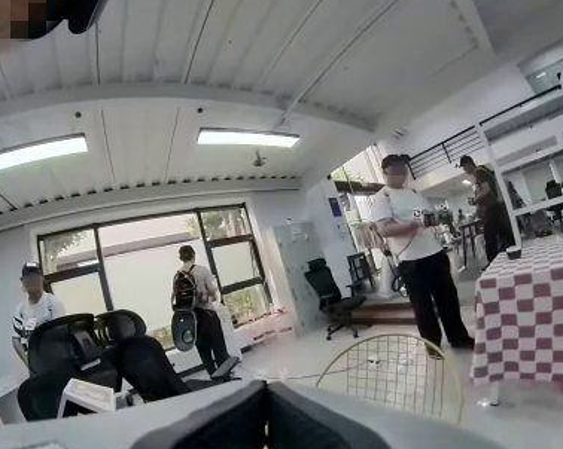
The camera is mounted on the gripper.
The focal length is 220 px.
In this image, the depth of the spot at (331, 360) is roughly 221 cm.
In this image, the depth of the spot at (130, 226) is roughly 327 cm.
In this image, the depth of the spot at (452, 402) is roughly 103 cm.
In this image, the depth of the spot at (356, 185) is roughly 630 cm.
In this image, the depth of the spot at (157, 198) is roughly 331 cm.
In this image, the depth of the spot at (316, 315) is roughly 368 cm.
